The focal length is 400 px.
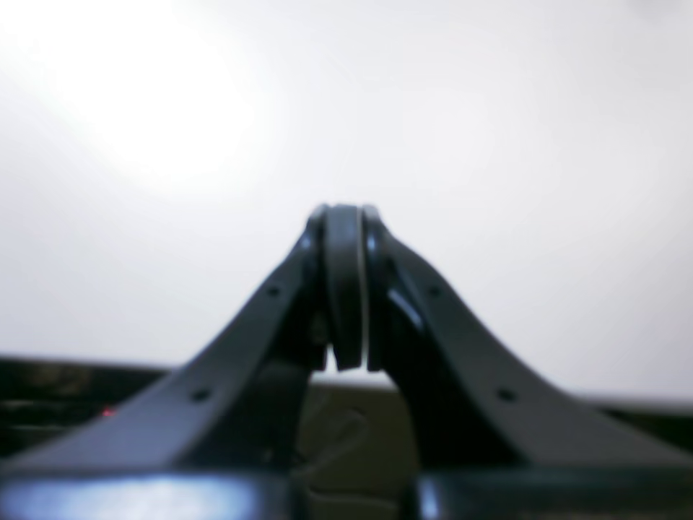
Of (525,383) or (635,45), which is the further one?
(635,45)

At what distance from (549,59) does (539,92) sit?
0.022 m

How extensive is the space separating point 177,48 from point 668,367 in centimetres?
28.9

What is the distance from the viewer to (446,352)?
67 millimetres

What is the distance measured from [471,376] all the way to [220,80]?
0.197 m

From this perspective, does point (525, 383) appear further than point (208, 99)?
No

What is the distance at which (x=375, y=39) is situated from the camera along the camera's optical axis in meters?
0.213

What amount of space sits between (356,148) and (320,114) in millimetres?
26

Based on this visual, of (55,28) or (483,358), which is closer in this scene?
(483,358)

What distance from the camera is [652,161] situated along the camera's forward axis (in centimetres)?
20.5

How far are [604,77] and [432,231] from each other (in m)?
0.135

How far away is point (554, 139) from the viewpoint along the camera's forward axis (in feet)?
0.667

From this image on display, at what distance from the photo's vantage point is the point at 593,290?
18.8 centimetres

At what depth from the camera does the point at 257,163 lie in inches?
7.68

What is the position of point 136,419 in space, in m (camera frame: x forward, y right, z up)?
(0.054, -0.028, -0.022)

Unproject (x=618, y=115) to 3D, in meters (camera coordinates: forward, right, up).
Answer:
(0.209, 0.148, 0.078)

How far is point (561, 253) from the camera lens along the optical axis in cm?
19.1

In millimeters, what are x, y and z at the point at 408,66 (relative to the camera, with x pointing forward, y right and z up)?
(211, 33, 104)

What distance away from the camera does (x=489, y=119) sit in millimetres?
203

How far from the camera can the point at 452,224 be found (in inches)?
7.61

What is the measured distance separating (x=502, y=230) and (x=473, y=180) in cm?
2.8
